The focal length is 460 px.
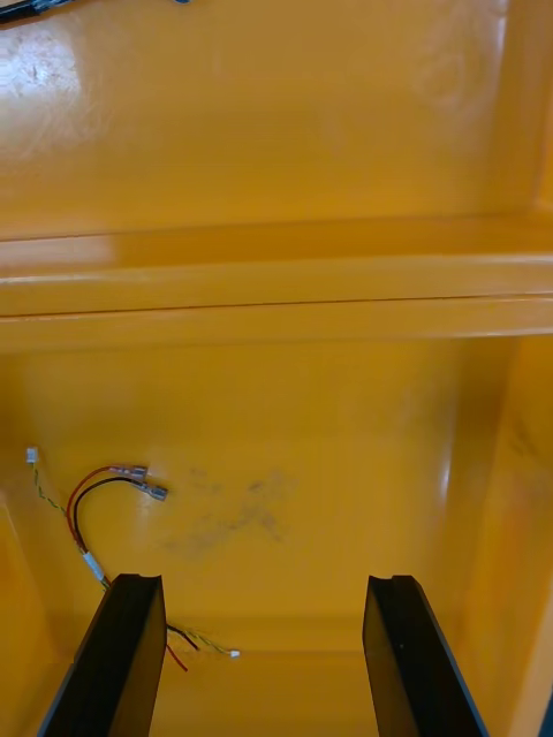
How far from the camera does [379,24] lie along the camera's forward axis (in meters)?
0.177

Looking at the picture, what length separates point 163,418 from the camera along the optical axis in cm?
25.4

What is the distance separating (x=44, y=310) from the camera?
164 millimetres

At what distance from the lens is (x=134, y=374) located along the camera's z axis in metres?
0.244

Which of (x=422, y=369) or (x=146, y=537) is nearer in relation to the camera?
(x=422, y=369)

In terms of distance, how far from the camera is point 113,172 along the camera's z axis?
0.664ft

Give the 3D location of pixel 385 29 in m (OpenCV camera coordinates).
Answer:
(0.047, -0.134, 0.177)

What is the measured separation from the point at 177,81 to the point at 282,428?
173 mm

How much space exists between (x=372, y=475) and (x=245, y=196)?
0.168 metres

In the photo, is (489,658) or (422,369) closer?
(422,369)

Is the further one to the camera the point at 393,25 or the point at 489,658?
the point at 489,658

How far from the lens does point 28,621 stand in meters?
0.309

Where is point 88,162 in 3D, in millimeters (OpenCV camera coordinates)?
(-80, -92, 201)

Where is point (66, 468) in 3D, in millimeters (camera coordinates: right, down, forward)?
(-120, 60, 270)

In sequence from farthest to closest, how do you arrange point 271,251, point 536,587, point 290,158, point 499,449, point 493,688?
point 493,688 > point 499,449 > point 536,587 > point 290,158 > point 271,251

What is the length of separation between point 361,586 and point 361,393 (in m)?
0.146

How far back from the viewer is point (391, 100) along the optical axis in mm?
188

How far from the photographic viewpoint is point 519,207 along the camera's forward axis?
8.04 inches

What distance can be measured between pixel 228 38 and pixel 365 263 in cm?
11.1

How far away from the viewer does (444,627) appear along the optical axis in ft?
1.038

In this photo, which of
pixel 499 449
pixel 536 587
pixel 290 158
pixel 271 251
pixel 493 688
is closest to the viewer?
pixel 271 251

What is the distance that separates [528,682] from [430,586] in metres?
0.071

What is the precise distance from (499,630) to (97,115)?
344mm
